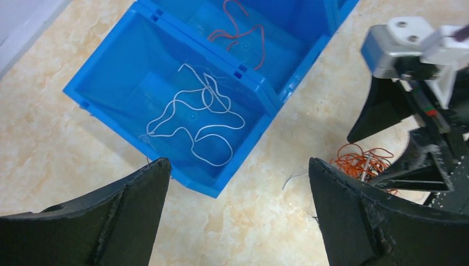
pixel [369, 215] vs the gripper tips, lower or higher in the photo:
lower
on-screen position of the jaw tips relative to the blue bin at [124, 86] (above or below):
below
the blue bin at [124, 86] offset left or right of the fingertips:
left by 0.18 m
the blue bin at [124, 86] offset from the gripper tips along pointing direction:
0.22 m
